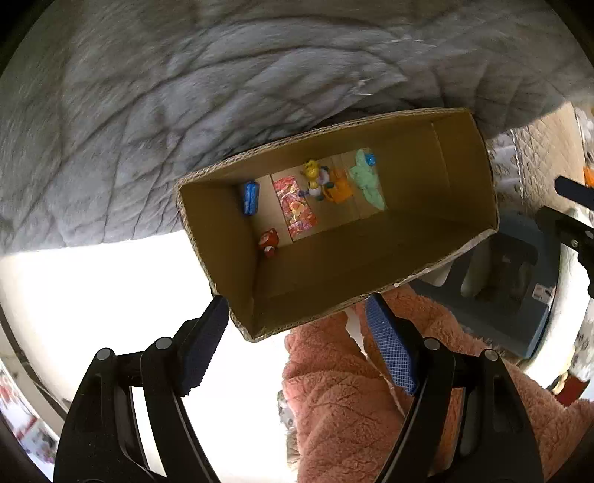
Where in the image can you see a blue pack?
[250, 193]

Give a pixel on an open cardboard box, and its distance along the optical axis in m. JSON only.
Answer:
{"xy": [463, 185], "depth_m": 0.290}

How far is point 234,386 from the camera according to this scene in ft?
2.29

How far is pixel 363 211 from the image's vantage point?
21.66 inches

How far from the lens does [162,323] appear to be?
62.0 cm

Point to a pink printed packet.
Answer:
[294,206]

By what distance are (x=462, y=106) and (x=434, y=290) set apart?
506 millimetres

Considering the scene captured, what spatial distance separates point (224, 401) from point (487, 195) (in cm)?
101.0

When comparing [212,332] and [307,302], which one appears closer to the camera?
[212,332]

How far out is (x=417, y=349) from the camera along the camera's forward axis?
0.233 ft

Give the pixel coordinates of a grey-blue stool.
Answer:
[520,290]

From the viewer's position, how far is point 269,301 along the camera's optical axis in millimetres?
300

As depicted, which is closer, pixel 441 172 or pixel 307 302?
pixel 307 302

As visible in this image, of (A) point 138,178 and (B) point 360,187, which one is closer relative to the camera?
(A) point 138,178

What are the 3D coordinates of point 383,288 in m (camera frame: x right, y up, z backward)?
(0.092, -0.051, -0.238)

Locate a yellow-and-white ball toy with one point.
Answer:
(314,178)

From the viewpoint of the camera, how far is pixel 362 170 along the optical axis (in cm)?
52.1

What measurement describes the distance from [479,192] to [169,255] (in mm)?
738

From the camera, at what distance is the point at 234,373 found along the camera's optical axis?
0.69 metres

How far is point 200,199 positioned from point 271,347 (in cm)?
59.1

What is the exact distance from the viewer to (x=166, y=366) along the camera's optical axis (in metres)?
0.06

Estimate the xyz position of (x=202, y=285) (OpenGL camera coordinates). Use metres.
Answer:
(-0.283, -0.128, -0.614)
